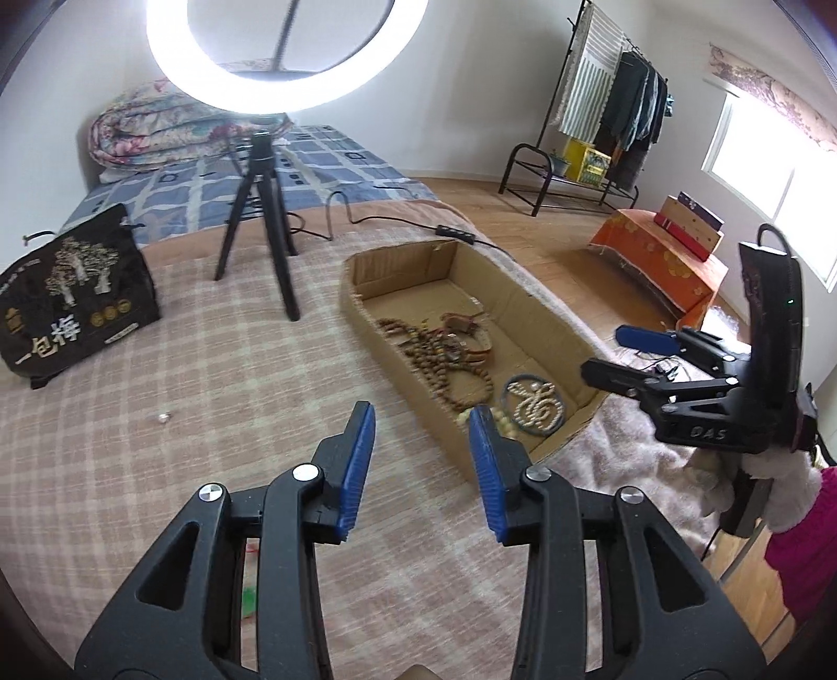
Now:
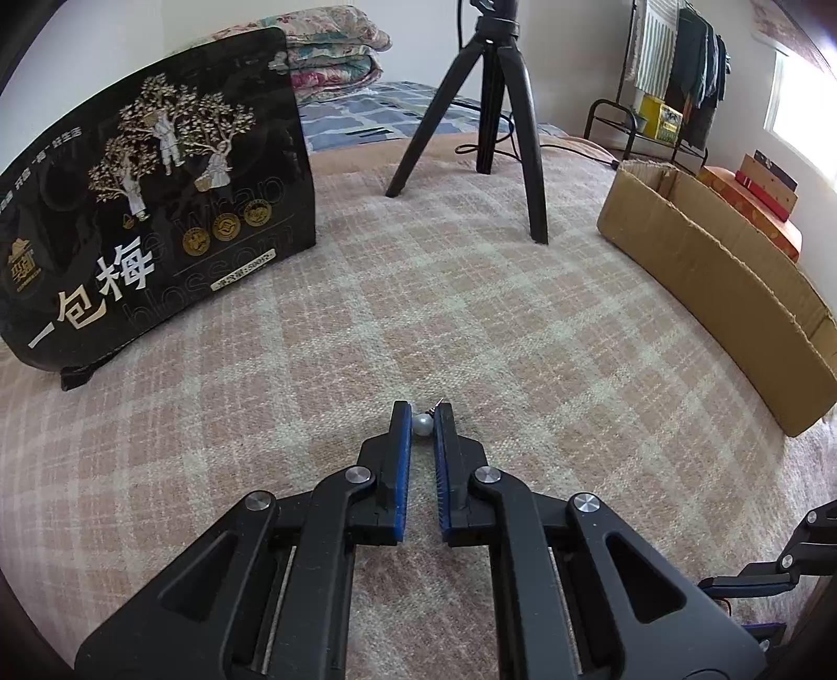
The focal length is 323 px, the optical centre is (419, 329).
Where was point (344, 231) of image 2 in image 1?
[175, 310]
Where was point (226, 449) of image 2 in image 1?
[101, 422]
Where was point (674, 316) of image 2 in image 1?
[359, 380]
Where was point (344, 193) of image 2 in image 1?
[188, 278]
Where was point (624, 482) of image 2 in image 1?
[246, 473]
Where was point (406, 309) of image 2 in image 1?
[179, 366]
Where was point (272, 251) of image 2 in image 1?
[135, 324]
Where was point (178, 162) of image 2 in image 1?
[85, 279]
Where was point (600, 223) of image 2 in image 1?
[340, 302]
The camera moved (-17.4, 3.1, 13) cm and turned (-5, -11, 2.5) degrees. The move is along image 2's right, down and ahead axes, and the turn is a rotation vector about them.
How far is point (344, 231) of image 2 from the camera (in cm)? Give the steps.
Match in image 1: (175, 310)
Lens distortion: too large to triangulate
Depth by eye ~ 21.7 cm
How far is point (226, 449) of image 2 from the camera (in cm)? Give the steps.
Match in image 1: (101, 422)
Lens distortion: too large to triangulate
Depth by eye ~ 11.1 cm
